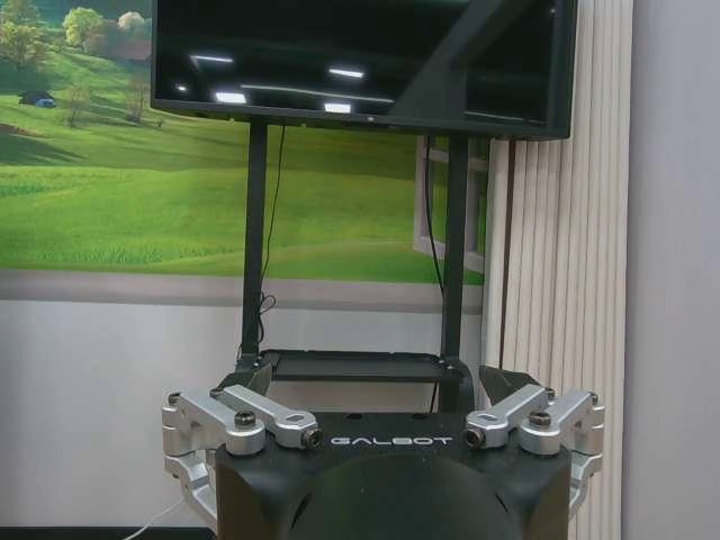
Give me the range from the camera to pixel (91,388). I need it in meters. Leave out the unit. 1.210
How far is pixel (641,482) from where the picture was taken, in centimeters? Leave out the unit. 110.7
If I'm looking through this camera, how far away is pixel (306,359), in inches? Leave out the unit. 42.9
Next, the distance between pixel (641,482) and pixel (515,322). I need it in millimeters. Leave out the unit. 514
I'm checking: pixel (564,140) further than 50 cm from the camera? yes
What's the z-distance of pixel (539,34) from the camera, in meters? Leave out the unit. 1.013
